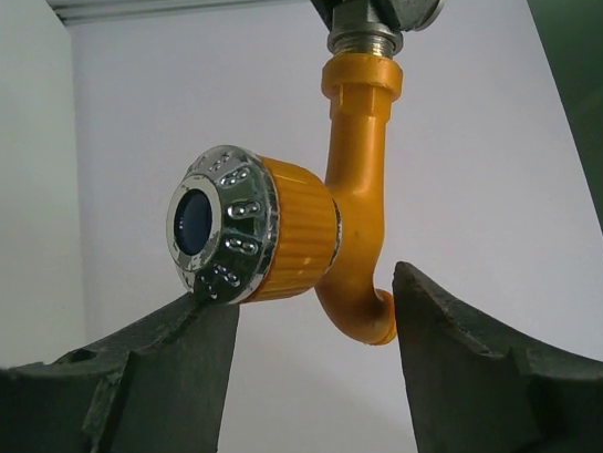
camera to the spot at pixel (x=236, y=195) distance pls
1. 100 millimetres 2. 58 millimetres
1
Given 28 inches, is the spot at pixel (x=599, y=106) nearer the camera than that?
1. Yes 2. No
2
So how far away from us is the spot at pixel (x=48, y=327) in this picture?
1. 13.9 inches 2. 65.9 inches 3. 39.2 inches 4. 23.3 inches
4
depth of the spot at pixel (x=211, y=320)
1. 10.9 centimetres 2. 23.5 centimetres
1
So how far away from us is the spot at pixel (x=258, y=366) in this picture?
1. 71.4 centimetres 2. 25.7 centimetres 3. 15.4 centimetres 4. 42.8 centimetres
1
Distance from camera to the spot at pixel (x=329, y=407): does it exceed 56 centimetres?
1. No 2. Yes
2
